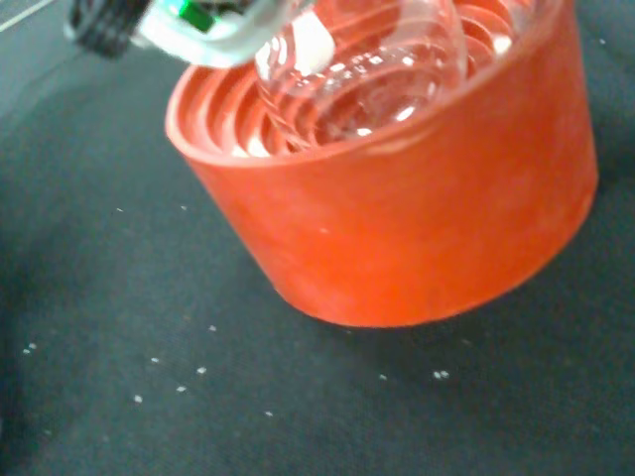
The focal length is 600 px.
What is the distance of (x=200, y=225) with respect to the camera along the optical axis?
0.200m

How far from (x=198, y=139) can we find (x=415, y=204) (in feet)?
0.185

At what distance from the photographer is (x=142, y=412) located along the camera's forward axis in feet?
0.497

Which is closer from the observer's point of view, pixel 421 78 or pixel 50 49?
pixel 421 78

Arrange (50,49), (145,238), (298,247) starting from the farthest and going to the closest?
(50,49) > (145,238) > (298,247)

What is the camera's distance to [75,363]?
0.175 meters

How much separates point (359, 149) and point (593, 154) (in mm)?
70

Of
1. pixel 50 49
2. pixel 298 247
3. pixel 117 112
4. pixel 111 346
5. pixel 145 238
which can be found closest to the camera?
pixel 298 247

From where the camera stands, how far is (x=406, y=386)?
0.127 metres

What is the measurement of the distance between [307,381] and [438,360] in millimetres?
30

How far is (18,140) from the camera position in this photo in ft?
1.068

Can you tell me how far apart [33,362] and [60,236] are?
6.3cm

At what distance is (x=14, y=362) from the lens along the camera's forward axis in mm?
187

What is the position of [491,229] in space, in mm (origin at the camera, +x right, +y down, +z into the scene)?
(35, -2, 122)

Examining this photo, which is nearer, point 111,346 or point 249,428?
point 249,428

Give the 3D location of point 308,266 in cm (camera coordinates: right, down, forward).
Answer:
(-0.3, 0.6, 13.2)

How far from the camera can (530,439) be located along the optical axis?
10.9cm

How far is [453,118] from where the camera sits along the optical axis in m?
0.106

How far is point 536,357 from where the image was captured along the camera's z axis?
0.393 feet

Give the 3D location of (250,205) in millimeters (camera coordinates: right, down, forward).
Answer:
(-14, -7, 125)

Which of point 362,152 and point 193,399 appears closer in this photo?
point 362,152

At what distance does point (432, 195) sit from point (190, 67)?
81 mm

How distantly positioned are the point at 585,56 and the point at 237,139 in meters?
0.109
